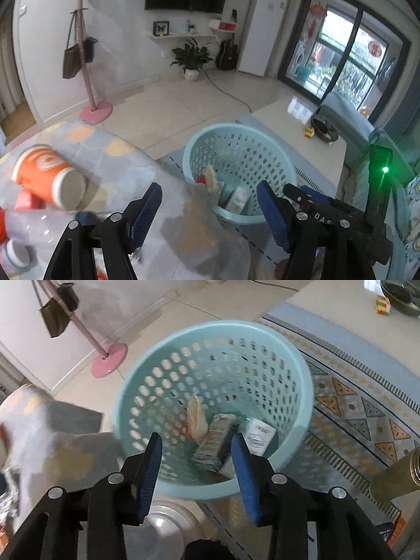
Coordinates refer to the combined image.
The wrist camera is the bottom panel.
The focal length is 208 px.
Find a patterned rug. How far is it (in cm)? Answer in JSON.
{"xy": [364, 407], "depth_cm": 39.1}
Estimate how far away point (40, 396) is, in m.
0.255
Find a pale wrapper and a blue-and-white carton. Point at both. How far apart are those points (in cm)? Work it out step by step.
Pale wrapper: at (197, 417), depth ≈ 41.9 cm
Blue-and-white carton: at (215, 440), depth ≈ 41.2 cm
Difference in the image plane ≈ 6.1 cm
Depth difference = 41.9 - 41.2 = 0.7 cm
Straight-line distance = √(difference in the image plane² + depth difference²) = √(6.1² + 0.7²) = 6.1 cm
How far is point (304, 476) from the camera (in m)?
0.367
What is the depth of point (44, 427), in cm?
18.9
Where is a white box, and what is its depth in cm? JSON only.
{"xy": [261, 434], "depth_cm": 40.8}
